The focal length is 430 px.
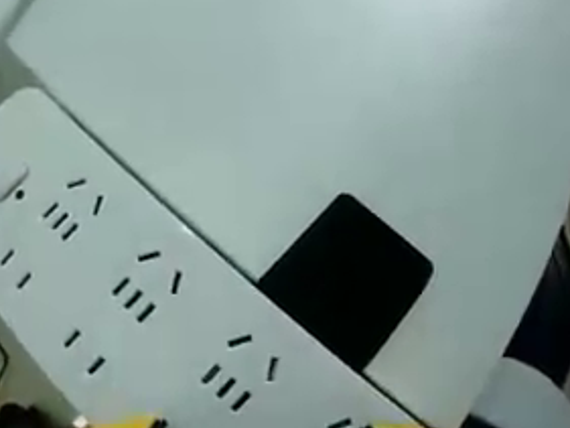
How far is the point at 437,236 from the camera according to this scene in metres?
0.17

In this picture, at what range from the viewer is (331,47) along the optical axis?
0.21 meters

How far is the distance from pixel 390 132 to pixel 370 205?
0.136 ft

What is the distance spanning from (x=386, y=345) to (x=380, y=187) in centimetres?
6.6

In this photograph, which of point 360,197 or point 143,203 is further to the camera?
point 360,197

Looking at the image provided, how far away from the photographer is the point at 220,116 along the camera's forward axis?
7.18 inches

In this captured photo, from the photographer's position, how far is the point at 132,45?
19.7 centimetres

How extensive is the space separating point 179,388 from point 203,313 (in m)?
0.03

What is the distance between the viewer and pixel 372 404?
4.96 inches

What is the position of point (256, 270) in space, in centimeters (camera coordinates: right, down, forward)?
(-1.0, 2.1, 15.5)

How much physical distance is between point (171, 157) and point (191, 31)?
0.08 m

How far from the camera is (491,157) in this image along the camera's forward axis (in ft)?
0.64

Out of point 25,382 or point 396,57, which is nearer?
point 396,57

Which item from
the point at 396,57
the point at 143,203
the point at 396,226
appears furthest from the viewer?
the point at 396,57

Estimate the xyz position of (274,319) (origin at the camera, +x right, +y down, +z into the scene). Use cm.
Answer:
(-0.3, 3.4, 13.5)

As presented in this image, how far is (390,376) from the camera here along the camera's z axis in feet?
0.47

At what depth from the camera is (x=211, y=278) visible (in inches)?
5.42
